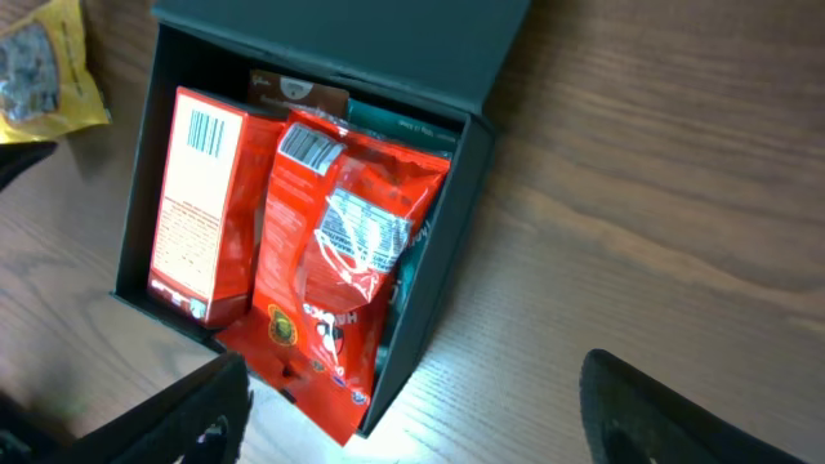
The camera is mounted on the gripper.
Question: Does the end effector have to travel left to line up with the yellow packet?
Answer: yes

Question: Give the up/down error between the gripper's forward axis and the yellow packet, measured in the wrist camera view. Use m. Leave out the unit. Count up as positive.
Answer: 0.029

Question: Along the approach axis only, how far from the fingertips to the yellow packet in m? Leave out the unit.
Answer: 0.293

